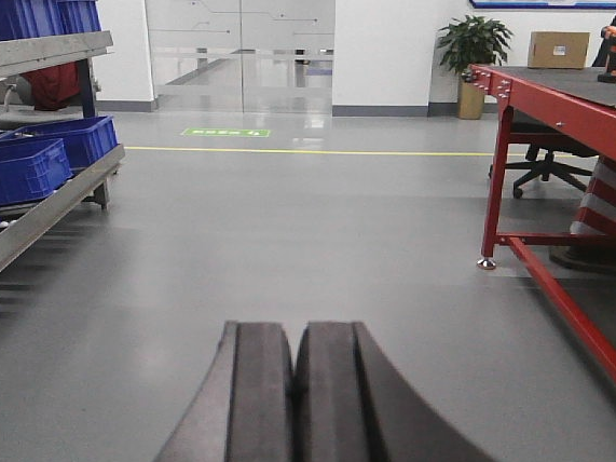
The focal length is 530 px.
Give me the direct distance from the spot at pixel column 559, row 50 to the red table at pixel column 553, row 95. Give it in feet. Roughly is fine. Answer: ~3 feet
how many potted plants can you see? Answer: there's one potted plant, at the back on the right.
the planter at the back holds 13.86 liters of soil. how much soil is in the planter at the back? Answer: the planter holds 13.86 liters of soil.
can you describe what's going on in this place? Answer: it's an indoor workspace with a wide, mostly empty grey floor. there are shelves with blue bins on the left and a red-framed table on the right, with a plant and low white partitions at the back. dark gripper fingers show at the bottom of the view.
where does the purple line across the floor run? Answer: it's yellow, not purple, and runs across the back
